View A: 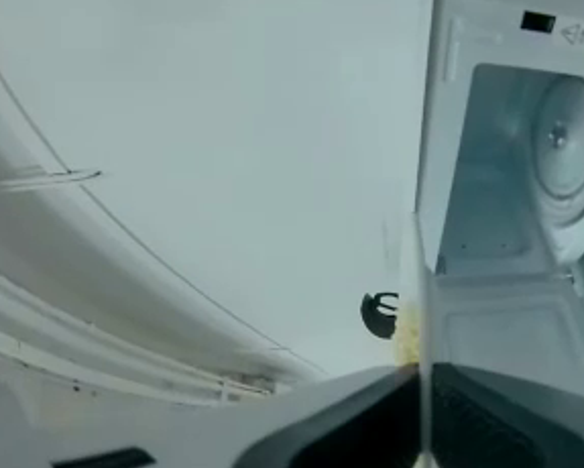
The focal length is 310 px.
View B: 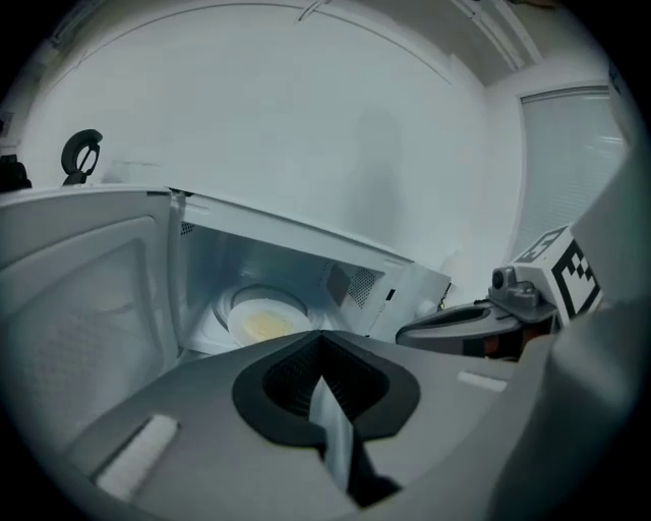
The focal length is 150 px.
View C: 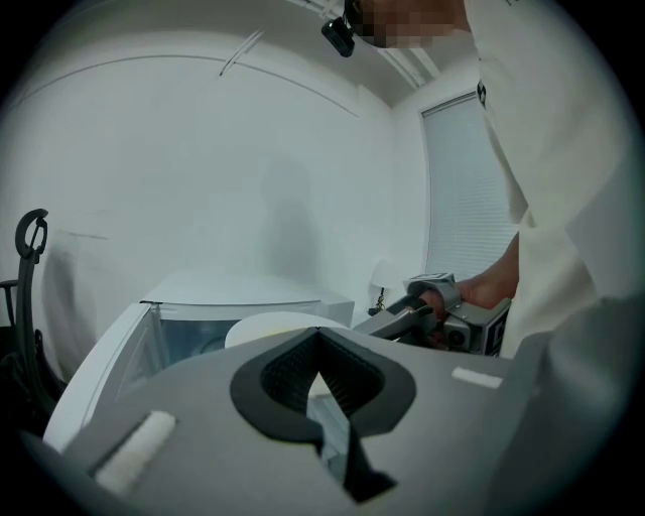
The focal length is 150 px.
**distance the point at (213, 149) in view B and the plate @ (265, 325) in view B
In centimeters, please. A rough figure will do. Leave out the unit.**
59

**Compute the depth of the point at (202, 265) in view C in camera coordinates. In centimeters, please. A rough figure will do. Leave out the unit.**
51

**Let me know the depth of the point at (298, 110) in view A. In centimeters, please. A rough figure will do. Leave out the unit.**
69

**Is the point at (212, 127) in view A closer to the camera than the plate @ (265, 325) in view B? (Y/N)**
N

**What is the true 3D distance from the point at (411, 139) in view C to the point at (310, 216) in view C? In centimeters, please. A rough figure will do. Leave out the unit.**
103

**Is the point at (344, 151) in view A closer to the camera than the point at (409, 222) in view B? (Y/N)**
N

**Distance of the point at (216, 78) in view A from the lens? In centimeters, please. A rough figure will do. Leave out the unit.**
67

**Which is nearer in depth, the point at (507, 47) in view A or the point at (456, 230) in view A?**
point at (507, 47) in view A

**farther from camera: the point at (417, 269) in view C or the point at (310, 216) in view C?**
point at (417, 269) in view C

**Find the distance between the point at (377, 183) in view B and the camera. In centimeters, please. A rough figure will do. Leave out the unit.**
55

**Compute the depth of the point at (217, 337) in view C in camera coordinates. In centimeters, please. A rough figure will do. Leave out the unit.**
41

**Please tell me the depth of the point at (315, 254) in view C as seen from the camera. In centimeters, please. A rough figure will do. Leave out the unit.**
77

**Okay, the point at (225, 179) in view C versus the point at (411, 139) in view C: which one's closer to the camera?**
point at (225, 179) in view C

